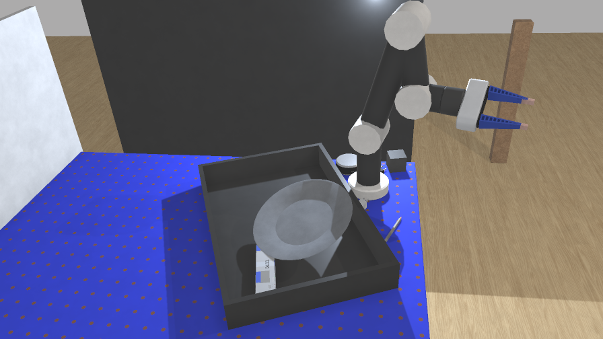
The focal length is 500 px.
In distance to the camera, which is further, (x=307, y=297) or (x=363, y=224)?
(x=363, y=224)

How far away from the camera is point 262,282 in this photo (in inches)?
44.78

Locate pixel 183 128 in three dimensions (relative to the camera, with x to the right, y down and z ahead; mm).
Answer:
(-484, -170, 2033)

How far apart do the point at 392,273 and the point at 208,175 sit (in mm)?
687

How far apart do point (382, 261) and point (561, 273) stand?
1610 mm

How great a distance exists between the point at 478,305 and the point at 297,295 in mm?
1449

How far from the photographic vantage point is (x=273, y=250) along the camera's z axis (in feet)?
4.020

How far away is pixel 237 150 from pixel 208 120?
0.171 meters

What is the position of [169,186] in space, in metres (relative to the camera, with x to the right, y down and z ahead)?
(-0.420, 0.055, 1.575)

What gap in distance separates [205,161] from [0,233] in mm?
636

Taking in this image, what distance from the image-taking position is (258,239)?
1266 mm

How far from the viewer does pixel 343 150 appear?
77.85 inches

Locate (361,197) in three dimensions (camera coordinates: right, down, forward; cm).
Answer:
(17.7, 8.2, 145.3)

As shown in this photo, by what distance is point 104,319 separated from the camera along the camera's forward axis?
112.1cm

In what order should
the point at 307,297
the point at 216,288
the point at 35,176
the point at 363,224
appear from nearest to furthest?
1. the point at 307,297
2. the point at 216,288
3. the point at 363,224
4. the point at 35,176

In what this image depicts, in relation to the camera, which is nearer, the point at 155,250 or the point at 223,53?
the point at 155,250

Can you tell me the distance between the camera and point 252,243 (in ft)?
4.310

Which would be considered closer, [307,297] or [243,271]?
[307,297]

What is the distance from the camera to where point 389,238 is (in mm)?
1308

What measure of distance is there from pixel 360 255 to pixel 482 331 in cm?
116.2

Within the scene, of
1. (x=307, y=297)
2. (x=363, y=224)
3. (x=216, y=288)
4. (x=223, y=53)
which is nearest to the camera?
(x=307, y=297)

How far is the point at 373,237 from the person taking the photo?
4.026 feet

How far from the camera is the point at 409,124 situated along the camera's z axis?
1874 mm
